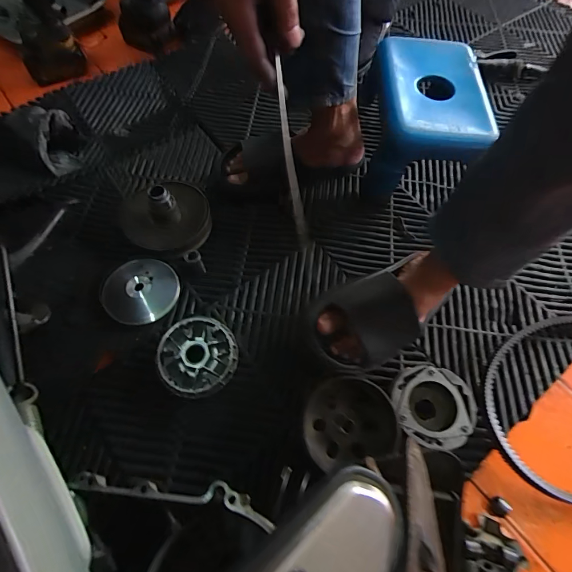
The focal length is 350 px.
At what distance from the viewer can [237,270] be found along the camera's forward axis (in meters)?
0.565

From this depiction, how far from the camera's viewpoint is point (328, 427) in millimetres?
461

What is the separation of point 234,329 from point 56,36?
0.693 m

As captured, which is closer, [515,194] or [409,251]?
[515,194]

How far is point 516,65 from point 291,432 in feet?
2.968

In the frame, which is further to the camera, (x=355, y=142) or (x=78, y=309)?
(x=355, y=142)

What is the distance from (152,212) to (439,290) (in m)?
0.447

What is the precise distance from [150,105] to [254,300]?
1.658 feet

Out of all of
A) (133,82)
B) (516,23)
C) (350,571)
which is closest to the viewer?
(350,571)

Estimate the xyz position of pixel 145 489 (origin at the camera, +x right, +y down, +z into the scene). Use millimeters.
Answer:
(-145, 210, 365)

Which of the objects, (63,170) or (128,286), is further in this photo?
(63,170)

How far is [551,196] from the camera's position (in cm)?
31.2

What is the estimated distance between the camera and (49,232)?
1.673ft

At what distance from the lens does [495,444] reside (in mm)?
443

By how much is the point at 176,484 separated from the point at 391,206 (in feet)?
1.763

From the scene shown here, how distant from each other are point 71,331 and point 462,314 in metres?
0.587

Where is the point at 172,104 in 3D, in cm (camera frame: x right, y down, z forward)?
(-23.2, -37.2, 72.8)

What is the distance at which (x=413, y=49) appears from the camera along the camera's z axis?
59.2cm

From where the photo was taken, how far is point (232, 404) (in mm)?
481

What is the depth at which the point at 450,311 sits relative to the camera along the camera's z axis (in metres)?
0.539

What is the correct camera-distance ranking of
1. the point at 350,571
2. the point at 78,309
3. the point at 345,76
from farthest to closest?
1. the point at 78,309
2. the point at 345,76
3. the point at 350,571

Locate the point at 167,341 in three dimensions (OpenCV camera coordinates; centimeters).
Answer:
(-16.2, 7.6, 48.6)

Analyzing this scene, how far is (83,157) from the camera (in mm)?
665
